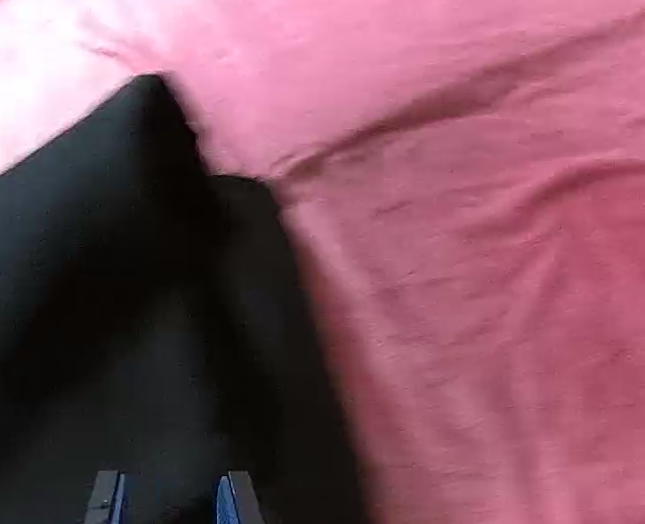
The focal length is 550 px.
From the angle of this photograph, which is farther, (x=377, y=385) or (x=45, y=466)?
(x=377, y=385)

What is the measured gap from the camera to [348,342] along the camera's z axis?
0.231 meters

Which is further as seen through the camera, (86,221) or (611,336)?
(611,336)

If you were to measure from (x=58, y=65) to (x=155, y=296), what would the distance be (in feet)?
1.370

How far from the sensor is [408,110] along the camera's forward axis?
29.0 centimetres

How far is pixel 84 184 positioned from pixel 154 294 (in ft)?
0.149

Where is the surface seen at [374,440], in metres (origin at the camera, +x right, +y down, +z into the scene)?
(0.022, 0.068, 0.205)

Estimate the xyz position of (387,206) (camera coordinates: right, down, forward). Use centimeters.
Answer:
(3.2, -2.7, 26.3)

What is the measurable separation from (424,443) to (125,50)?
0.403 meters

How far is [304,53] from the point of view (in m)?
0.344

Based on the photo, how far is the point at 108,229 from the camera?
0.565ft

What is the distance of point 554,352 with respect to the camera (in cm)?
20.6

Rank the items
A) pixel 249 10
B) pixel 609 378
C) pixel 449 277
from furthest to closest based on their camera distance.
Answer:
pixel 249 10
pixel 449 277
pixel 609 378

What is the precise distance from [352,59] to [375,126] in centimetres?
6.4

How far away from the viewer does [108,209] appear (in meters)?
0.172

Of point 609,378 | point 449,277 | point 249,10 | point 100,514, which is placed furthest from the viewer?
point 249,10

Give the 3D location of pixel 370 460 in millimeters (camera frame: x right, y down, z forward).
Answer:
(21, 74, 201)

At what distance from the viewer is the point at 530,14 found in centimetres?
30.7

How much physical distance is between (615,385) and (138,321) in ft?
0.598

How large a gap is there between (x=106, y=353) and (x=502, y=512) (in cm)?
15.3

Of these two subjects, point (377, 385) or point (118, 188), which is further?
point (377, 385)

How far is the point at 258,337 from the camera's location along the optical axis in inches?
7.70

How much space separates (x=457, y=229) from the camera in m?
0.248
